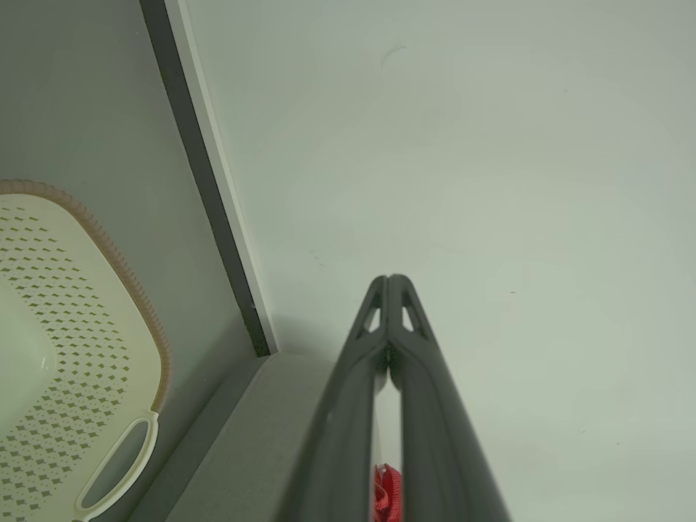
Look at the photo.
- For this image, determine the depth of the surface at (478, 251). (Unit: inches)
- I'd estimate 15.9 inches.
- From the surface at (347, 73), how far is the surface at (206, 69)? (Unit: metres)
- Roughly 0.177 metres in a straight line.
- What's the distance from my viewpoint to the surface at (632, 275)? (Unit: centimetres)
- Looks like 36.1 centimetres.
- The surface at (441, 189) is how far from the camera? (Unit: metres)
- Close to 0.382 metres.
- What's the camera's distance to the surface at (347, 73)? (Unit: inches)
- It's roughly 13.9 inches from the lens.
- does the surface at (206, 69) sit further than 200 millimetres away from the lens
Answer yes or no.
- Yes.
